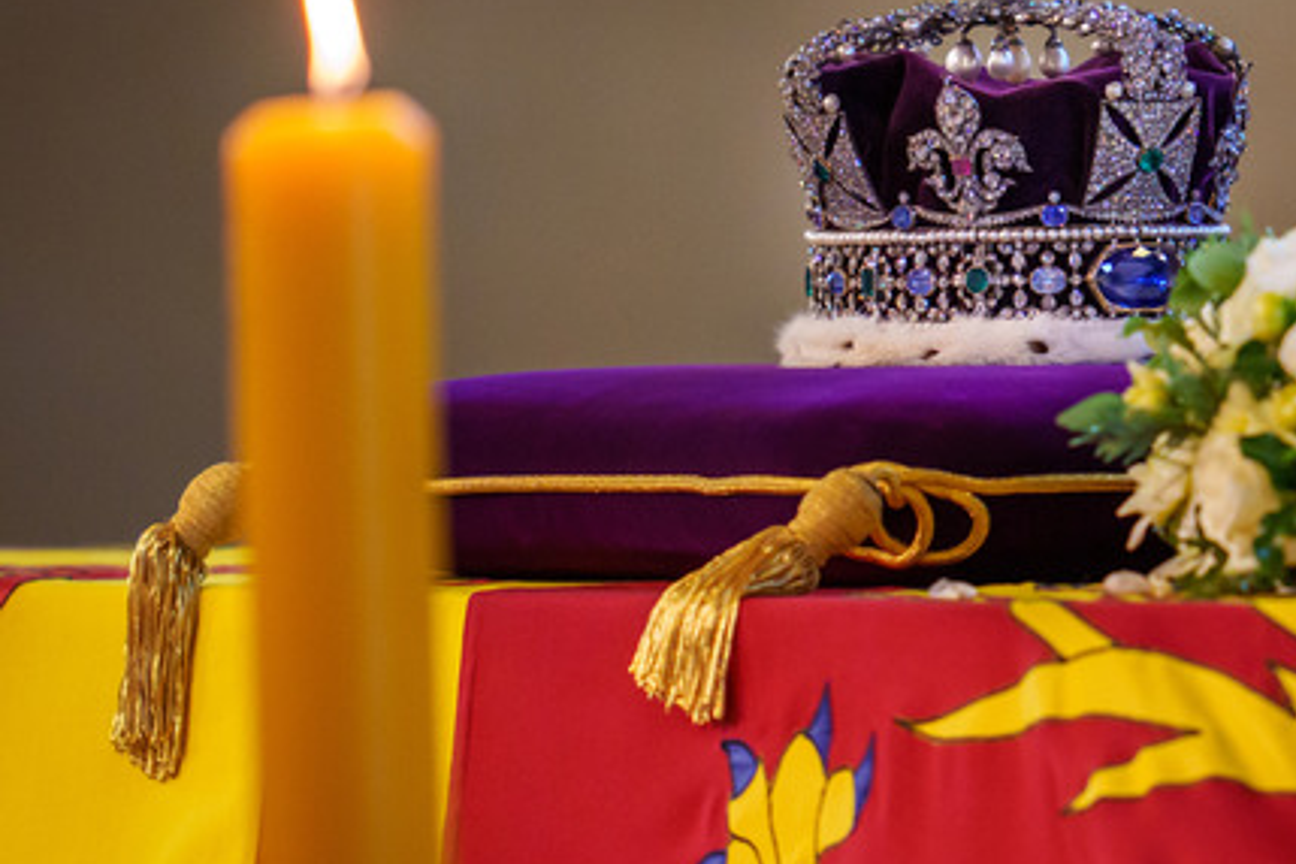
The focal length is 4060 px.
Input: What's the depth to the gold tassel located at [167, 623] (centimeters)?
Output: Around 239 cm.
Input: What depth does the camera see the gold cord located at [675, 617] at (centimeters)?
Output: Around 220 cm.
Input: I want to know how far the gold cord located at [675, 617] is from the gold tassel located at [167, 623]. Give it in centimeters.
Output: Around 37 cm.
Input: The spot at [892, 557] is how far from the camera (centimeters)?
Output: Around 230 cm.
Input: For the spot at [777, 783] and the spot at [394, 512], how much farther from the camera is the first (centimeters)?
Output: Around 76 cm.
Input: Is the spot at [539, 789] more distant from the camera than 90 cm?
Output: Yes.
